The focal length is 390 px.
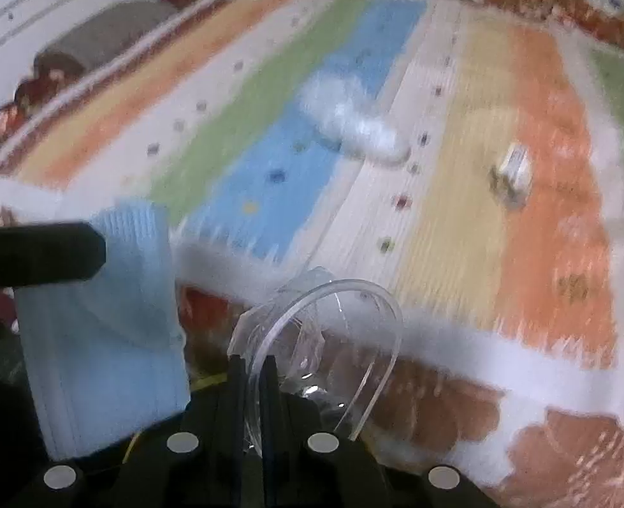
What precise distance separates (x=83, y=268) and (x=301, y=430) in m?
0.08

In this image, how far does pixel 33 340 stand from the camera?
0.347 feet

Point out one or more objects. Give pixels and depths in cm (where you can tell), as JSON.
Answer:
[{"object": "grey rolled blanket", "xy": [100, 36], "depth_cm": 80.4}, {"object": "clear plastic cup", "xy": [317, 329]}, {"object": "striped bedspread", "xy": [559, 227], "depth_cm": 35.2}, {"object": "crumpled clear plastic bag", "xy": [352, 115]}, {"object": "small crumpled wrapper", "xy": [514, 173], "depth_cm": 37.9}]

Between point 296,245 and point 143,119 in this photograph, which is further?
point 143,119

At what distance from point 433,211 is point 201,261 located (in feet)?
0.78

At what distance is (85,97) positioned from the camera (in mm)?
655

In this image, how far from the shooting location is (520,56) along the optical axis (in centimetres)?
58.5

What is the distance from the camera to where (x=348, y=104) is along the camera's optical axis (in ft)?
1.33

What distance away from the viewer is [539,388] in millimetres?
263

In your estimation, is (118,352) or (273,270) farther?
(273,270)

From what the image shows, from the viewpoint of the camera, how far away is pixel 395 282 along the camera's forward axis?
33.6 cm

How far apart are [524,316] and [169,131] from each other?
1.648 ft

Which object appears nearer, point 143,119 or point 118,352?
point 118,352

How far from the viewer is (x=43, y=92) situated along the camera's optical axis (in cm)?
69.1

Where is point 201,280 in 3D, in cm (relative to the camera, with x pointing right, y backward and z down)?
(-10.6, -36.5, 2.5)

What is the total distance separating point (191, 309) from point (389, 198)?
23.1cm

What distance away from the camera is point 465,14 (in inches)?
28.24

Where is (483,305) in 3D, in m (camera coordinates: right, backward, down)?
(0.148, -0.310, 0.041)
